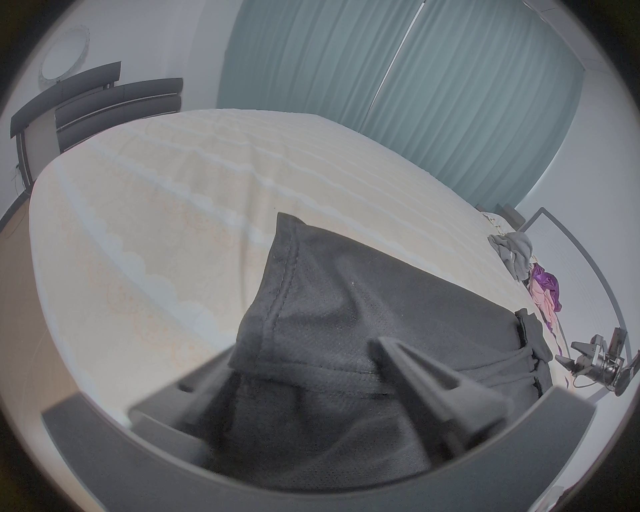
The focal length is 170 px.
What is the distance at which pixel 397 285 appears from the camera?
153 millimetres

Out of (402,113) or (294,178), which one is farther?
(402,113)

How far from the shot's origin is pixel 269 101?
1.360 m

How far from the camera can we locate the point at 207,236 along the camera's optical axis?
0.362 feet

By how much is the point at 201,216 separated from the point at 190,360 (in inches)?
4.10

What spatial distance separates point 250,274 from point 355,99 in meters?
1.731

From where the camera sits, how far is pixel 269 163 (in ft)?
0.706

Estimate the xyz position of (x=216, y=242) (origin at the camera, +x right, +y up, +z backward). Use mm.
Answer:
(-72, 10, -111)

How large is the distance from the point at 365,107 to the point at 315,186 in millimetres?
1551

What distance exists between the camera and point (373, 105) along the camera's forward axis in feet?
3.688

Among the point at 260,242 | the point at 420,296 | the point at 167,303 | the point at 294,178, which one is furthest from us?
the point at 294,178

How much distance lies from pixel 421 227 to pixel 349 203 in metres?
0.137

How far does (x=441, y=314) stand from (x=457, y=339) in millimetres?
32

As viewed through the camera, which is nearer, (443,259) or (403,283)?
(403,283)

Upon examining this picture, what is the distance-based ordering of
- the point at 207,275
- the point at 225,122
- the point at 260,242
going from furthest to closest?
the point at 225,122, the point at 260,242, the point at 207,275

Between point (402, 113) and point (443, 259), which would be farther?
point (402, 113)

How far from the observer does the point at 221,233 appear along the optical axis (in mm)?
117

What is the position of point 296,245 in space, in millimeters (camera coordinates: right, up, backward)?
(-19, 9, -139)

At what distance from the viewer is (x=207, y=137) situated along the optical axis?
0.224 m

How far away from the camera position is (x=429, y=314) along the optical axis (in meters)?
0.144

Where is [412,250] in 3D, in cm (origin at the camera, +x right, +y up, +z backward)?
(11.6, 0.8, -19.9)

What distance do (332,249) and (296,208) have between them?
5.8 centimetres

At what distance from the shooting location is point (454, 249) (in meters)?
0.256
